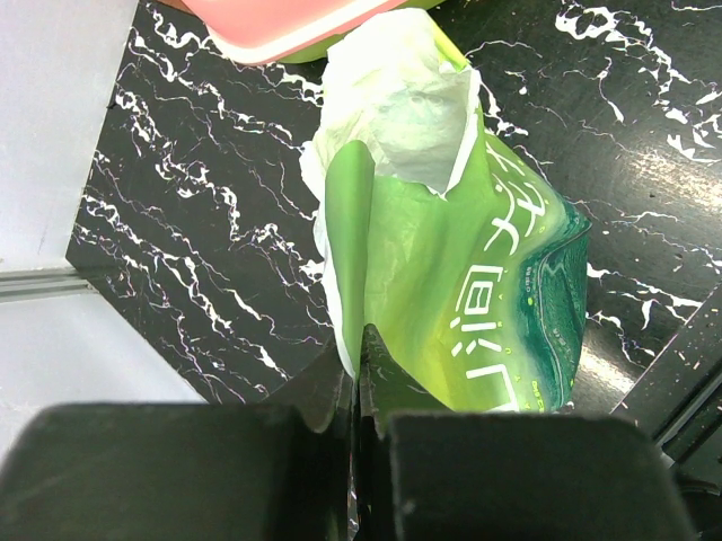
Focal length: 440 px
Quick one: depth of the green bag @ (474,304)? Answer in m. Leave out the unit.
0.209
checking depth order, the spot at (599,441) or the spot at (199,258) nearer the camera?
spot at (599,441)
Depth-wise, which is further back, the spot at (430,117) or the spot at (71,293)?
spot at (71,293)
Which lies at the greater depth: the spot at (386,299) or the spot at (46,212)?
spot at (46,212)
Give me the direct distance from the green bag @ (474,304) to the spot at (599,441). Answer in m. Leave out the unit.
0.180
